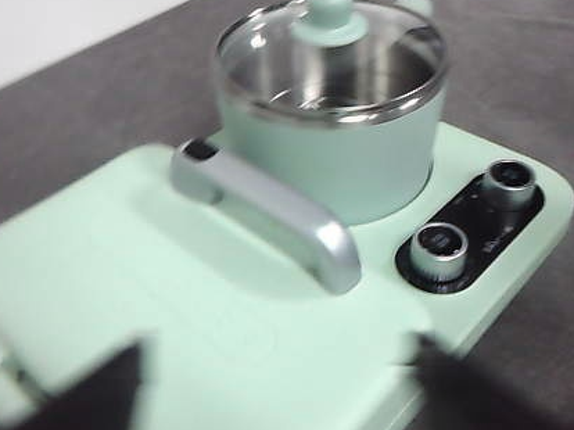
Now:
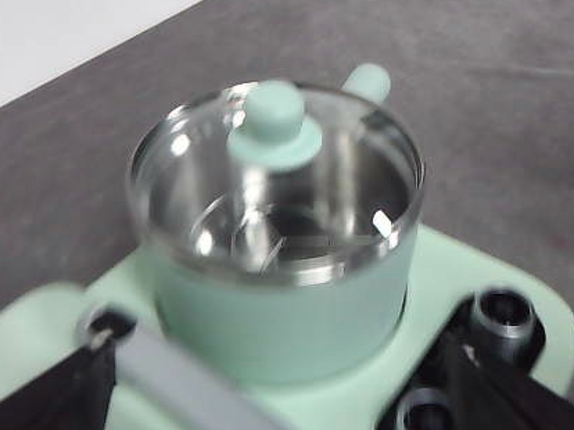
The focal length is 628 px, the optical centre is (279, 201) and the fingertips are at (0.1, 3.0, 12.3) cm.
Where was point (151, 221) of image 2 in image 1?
[233, 82]
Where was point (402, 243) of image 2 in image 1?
[424, 106]
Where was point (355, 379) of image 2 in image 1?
[384, 220]
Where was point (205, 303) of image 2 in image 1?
[271, 141]
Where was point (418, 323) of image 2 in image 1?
[438, 189]
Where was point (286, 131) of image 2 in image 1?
[338, 17]
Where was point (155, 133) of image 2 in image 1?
[238, 27]
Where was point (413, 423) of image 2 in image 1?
[426, 240]
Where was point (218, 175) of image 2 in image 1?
[285, 76]
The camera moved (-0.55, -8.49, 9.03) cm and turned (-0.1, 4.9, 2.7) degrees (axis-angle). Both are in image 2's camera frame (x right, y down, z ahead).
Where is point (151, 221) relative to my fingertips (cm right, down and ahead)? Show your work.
Match in image 1: (233, 82)
Lens distortion: small
Corrected for the turn = (233, 82) rotated by (0.1, -4.9, -2.7) degrees = (173, 83)
Parallax in y = 83 − 221 = -138 px
Pixels from centre = 83 − 201 = -118 px
Depth = (focal length × move down − pixels from centre × move ahead) ÷ parallax = (628 × (-8.49) − (-118) × 9.03) ÷ (-138) = (-5331.72 − (-1065.54)) ÷ (-138) = -4266.18 ÷ (-138) = 30.9 cm
Right of the camera = (x − centre x) × depth ÷ focal length = (151 − 279) × 30.9 ÷ 628 = -6.3 cm
Down from the camera = (y − centre y) × depth ÷ focal length = (221 − 201) × 30.9 ÷ 628 = 1.0 cm
Offset = (right, down, depth) − fingertips = (-6.3, 1.0, 30.9) − (0.1, 3.0, 12.3) = (-6.4, -2.0, 18.6) cm
Would the fingertips close on that exact spot? no
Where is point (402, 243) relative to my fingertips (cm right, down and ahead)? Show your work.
Match in image 1: (424, 106)
Lens distortion: small
Corrected for the turn = (424, 106) rotated by (0.1, -4.9, -2.7) degrees = (364, 101)
Parallax in y = 101 − 243 = -142 px
Pixels from centre = 101 − 201 = -100 px
Depth = (focal length × move down − pixels from centre × move ahead) ÷ parallax = (628 × (-8.49) − (-100) × 9.03) ÷ (-142) = (-5331.72 − (-903)) ÷ (-142) = -4428.72 ÷ (-142) = 31.2 cm
Right of the camera = (x − centre x) × depth ÷ focal length = (402 − 279) × 31.2 ÷ 628 = 6.1 cm
Down from the camera = (y − centre y) × depth ÷ focal length = (243 − 201) × 31.2 ÷ 628 = 2.1 cm
Offset = (right, down, depth) − fingertips = (6.1, 2.1, 31.2) − (0.1, 3.0, 12.3) = (6.0, -0.9, 18.9) cm
Would the fingertips close on that exact spot? no
